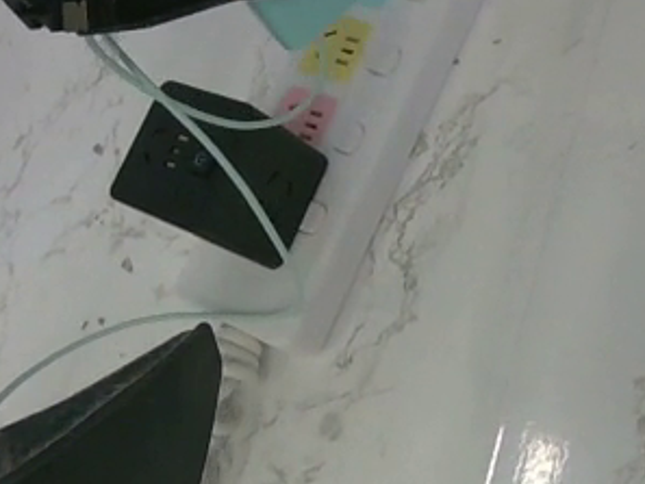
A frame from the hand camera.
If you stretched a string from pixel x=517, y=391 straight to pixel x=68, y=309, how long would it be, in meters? That's roughly 0.276 m.
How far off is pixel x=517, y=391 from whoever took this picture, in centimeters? Estimated at 35.6 cm.
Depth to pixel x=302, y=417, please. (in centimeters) Looks like 40.9 cm.
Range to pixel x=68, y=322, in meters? Depth: 0.509 m.
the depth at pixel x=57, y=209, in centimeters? Its depth is about 54.3 cm.
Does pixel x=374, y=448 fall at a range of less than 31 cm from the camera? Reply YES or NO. NO
